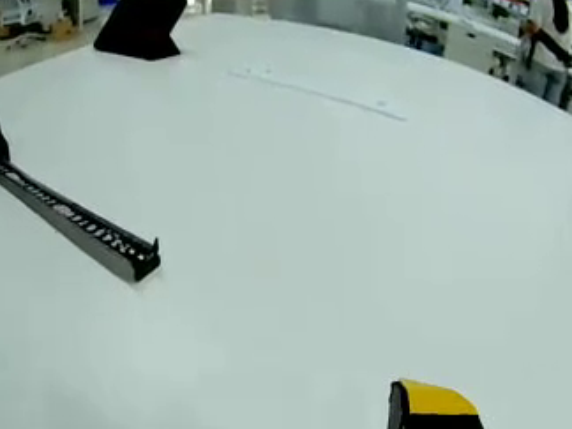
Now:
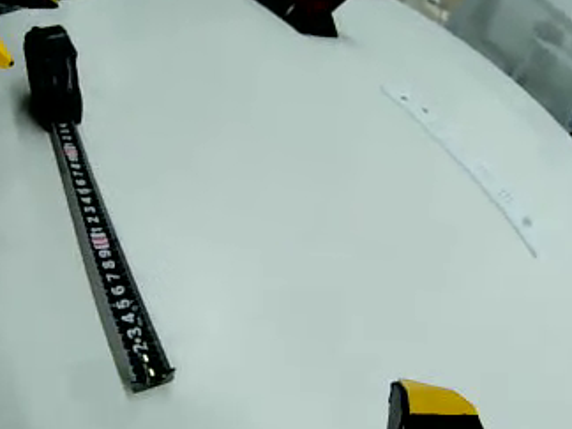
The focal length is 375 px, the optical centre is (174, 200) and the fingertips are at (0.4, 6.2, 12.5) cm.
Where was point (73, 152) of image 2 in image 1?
[15, 177]
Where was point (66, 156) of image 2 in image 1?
[11, 180]
